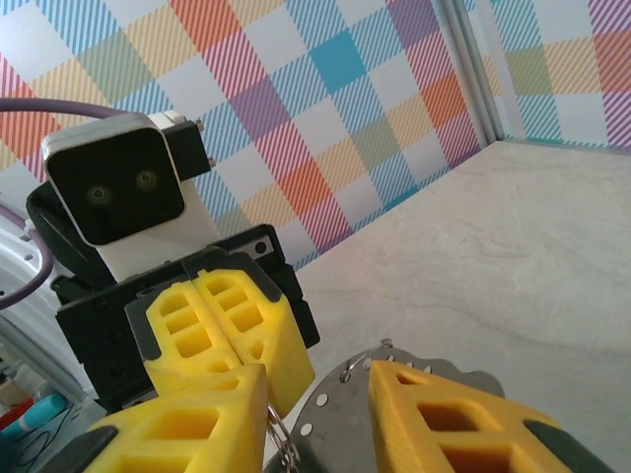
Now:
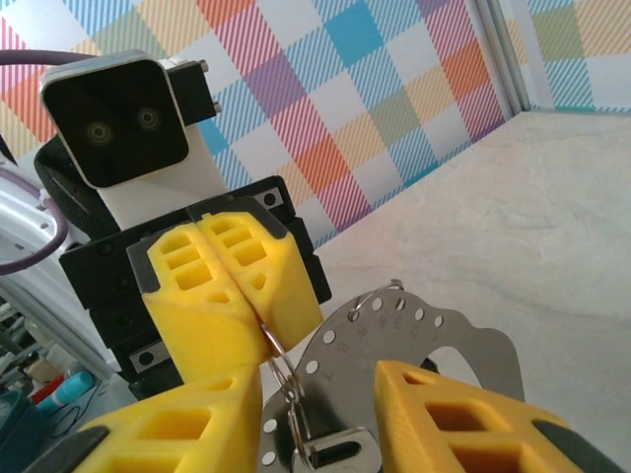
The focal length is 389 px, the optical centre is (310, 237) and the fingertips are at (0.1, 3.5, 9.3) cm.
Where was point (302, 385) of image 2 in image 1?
[297, 449]
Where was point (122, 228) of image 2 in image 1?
[118, 280]
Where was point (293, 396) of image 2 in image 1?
[289, 460]
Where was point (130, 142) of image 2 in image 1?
[128, 202]
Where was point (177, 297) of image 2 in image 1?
[179, 365]
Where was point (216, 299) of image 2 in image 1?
[216, 368]
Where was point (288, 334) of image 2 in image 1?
[284, 400]
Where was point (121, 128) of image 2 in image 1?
[120, 190]
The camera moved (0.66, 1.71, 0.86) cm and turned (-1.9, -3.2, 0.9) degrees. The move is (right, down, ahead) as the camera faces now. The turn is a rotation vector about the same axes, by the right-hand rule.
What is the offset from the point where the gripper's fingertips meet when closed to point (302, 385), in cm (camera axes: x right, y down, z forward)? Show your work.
In image 1: (297, 449)
Lens distortion: small
With the camera's turn undone = (297, 449) rotated by (1.9, 3.2, -0.9) degrees = (322, 433)
Disparity in y = 433 - 385 = 48 px
Pixels from centre = 433 - 237 = 196 px
Depth = (focal length * move down - pixels from centre * move ahead) / disparity = (389 * 1.71 - 196 * 0.86) / 48 = (665.19 - 168.56) / 48 = 496.63 / 48 = 10.3 cm
Right of the camera = (x - centre x) * depth / focal length = (302 - 310) * 10.3 / 389 = -0.2 cm
Down from the camera = (y - centre y) * depth / focal length = (385 - 237) * 10.3 / 389 = 3.9 cm
Offset = (right, down, depth) - fingertips = (-0.2, 3.9, 10.3) - (0.1, 3.5, 9.3) = (-0.3, 0.4, 1.0) cm
Between the fingers? maybe
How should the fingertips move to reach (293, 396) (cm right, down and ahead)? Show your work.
In image 1: (289, 460)
Lens distortion: small
With the camera's turn undone = (289, 460) rotated by (1.9, 3.2, -0.9) degrees = (314, 443)
Disparity in y = 443 - 396 = 47 px
Pixels from centre = 443 - 237 = 206 px
Depth = (focal length * move down - pixels from centre * move ahead) / disparity = (389 * 1.71 - 206 * 0.86) / 47 = (665.19 - 177.16) / 47 = 488.03 / 47 = 10.4 cm
Right of the camera = (x - centre x) * depth / focal length = (293 - 310) * 10.4 / 389 = -0.5 cm
Down from the camera = (y - centre y) * depth / focal length = (396 - 237) * 10.4 / 389 = 4.3 cm
Offset = (right, down, depth) - fingertips = (-0.5, 4.3, 10.4) - (0.1, 3.5, 9.3) = (-0.6, 0.8, 1.1) cm
Between the fingers? maybe
